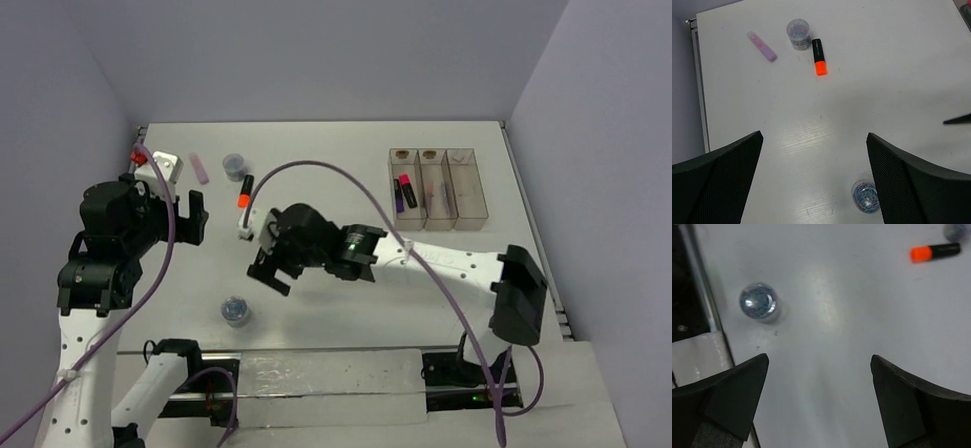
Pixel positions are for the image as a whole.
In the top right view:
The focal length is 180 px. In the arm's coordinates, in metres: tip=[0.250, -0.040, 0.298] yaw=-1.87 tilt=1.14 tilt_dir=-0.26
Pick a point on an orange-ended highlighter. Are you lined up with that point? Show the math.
Orange-ended highlighter: at (818, 57)
Spot straight below the gripper: (829, 153)
Offset right in the image: about -0.026 m
Offset up in the image: about 0.243 m
Image right, in the arm's axes = (cos(yaw), sin(yaw)) = (cos(-1.87), sin(-1.87)) = (-0.295, -0.956)
Image up, in the arm's axes = (-sin(yaw), cos(yaw)) = (0.956, -0.295)
Move = offset right * image right + offset up * image up = -0.026 * (-0.295, -0.956) + 0.243 * (0.956, -0.295) = (0.240, -0.047) m
Target = tip + move = (0.250, -0.040) + (0.240, -0.047) = (0.490, -0.087) m
Distance to move = sqrt(0.240^2 + (-0.047)^2) = 0.245 m
Lined up (within 0.02 m)? 0.245 >= 0.02, so no
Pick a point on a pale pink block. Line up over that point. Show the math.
Pale pink block: at (762, 46)
Spot straight below the gripper: (829, 153)
Offset right in the image: about -0.182 m
Offset up in the image: about 0.283 m
Image right, in the arm's axes = (cos(yaw), sin(yaw)) = (cos(-1.87), sin(-1.87)) = (-0.295, -0.956)
Image up, in the arm's axes = (-sin(yaw), cos(yaw)) = (0.956, -0.295)
Move = offset right * image right + offset up * image up = -0.182 * (-0.295, -0.956) + 0.283 * (0.956, -0.295) = (0.324, 0.091) m
Target = tip + move = (0.250, -0.040) + (0.324, 0.091) = (0.574, 0.051) m
Distance to move = sqrt(0.324^2 + 0.091^2) = 0.337 m
Lined up before the move (within 0.02 m)? 0.337 >= 0.02, so no
